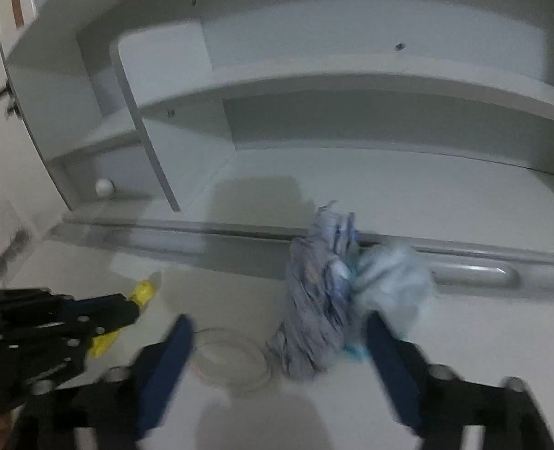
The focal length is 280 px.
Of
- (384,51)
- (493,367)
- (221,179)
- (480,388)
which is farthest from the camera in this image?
(221,179)

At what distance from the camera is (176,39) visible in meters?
0.252

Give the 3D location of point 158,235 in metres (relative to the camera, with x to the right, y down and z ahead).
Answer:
(-0.122, 0.009, 0.272)

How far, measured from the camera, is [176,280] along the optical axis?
214mm

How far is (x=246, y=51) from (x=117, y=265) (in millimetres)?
283

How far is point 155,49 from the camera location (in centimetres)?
22.7

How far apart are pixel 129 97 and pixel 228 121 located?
16.7 cm

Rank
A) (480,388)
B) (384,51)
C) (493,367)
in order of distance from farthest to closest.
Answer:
(384,51) > (493,367) > (480,388)

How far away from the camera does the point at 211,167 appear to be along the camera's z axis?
0.340 metres

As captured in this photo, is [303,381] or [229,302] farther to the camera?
[229,302]

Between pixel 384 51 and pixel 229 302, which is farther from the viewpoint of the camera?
pixel 384 51

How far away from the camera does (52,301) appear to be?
0.480ft

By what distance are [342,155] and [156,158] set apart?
20.6 cm

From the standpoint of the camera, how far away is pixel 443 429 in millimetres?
45

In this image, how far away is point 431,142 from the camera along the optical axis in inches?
11.68

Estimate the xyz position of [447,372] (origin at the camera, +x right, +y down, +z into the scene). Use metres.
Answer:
(0.053, 0.044, 0.067)

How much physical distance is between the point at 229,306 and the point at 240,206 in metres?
0.117

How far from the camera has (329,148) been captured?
0.342 meters

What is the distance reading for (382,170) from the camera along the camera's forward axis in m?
0.279

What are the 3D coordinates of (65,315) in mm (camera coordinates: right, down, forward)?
(-139, 56, 139)

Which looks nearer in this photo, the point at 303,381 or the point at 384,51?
the point at 303,381

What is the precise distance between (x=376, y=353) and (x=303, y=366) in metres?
0.054

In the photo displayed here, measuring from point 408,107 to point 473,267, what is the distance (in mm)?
206
